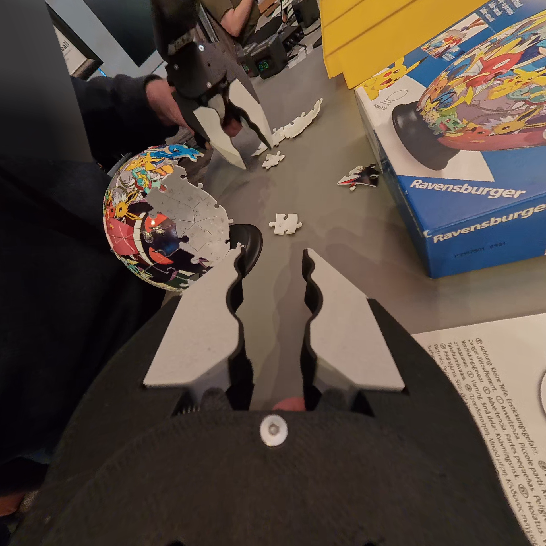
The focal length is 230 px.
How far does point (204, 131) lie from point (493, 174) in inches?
12.12

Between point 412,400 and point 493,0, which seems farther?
point 493,0

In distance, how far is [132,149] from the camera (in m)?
0.424

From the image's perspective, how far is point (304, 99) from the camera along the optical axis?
387 mm

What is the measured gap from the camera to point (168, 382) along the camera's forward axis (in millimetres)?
63

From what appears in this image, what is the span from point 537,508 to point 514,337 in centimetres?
6.5

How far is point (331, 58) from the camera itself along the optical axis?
288 mm

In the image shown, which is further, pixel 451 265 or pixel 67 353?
pixel 67 353

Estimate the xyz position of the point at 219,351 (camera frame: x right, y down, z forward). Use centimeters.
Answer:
(-1.7, 2.4, 7.1)

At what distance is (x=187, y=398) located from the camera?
0.062 metres

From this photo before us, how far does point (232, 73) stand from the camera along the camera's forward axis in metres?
0.300

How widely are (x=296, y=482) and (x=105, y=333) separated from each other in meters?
0.269

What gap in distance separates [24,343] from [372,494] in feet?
0.868

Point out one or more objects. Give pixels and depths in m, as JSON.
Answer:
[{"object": "half-built puzzle ball", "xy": [156, 218], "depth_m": 0.157}, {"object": "blue box", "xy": [472, 230], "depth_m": 0.109}]

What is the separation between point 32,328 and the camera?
0.192 meters

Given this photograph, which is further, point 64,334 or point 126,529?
point 64,334

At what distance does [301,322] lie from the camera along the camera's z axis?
176 mm

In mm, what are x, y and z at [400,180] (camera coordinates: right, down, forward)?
(76, -55, 136)
